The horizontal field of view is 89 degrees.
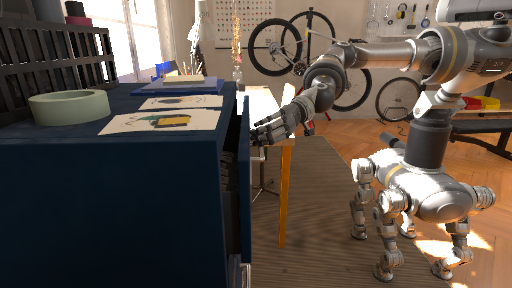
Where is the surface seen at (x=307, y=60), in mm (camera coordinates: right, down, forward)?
(702, -1138, 3572)

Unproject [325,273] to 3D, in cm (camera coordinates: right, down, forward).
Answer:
(36.8, 68.6, 138.9)

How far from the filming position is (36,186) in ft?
1.106

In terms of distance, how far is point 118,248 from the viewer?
0.376 m

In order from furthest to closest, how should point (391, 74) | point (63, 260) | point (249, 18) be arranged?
point (391, 74) → point (249, 18) → point (63, 260)

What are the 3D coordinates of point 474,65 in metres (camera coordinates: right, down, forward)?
(0.739, -0.266, 0.887)

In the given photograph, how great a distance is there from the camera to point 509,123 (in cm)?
255.3

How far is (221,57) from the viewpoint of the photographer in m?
3.752

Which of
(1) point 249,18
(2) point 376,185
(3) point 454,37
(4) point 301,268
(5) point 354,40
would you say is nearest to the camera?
(3) point 454,37

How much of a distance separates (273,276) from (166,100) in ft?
3.862

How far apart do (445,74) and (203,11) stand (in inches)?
40.87

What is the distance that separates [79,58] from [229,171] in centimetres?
42.5

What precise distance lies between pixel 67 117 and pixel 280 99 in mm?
3735

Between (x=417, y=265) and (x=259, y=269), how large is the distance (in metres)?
0.863

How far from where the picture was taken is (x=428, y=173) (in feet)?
3.909

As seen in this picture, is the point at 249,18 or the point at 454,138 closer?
the point at 454,138

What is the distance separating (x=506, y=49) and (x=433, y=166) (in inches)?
20.97

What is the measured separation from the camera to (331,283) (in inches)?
52.40

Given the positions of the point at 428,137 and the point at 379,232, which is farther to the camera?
the point at 379,232

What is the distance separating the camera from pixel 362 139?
328.3 centimetres

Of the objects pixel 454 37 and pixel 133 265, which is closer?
pixel 133 265

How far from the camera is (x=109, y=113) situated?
1.458 ft

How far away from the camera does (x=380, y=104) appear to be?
13.458 ft
